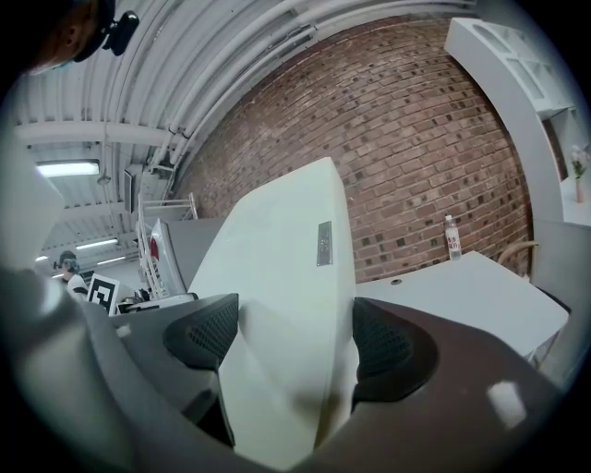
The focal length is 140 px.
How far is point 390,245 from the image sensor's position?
66.7cm

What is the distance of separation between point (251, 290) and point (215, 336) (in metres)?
0.045

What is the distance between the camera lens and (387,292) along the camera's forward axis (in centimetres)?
56.1

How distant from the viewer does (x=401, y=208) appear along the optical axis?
615 millimetres

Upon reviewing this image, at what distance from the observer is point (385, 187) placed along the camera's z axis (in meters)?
0.637

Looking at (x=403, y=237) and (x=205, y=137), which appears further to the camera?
(x=205, y=137)

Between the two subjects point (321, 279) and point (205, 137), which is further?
point (205, 137)

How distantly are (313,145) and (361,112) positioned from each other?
0.350 m

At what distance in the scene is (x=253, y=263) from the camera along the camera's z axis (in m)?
0.116

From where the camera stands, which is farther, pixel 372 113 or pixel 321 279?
pixel 372 113

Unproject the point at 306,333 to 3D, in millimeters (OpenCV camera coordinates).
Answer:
(6, 56, 67)

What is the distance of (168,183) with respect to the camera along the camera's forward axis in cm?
162.4

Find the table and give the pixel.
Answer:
[462,296]

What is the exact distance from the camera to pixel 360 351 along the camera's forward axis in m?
0.066

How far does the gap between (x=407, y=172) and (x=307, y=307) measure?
0.828 meters

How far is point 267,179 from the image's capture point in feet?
3.191

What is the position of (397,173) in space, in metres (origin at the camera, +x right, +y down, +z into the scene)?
(0.527, -0.303, 0.596)

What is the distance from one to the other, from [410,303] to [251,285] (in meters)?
0.616
